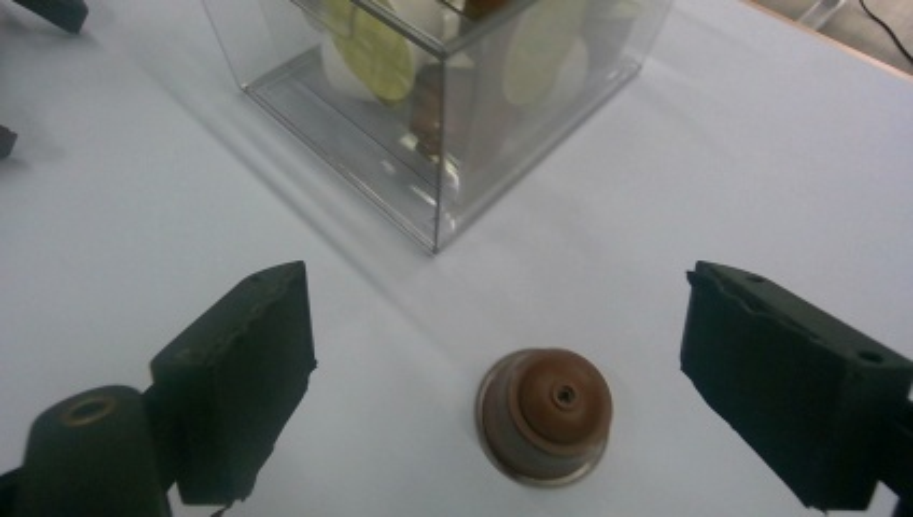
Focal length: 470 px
Depth check: which is nearer the camera, the small brown plastic coffee capsule @ (543,403) or the box @ (448,76)? Tell me briefly.
Closer: the box
Hey, how wide's the small brown plastic coffee capsule @ (543,403)? Tell me briefly.
The small brown plastic coffee capsule @ (543,403): about 0.050 m.
Please estimate how far the small brown plastic coffee capsule @ (543,403) lies from the box @ (448,76). Tell me briefly.
Somewhere around 0.108 m.
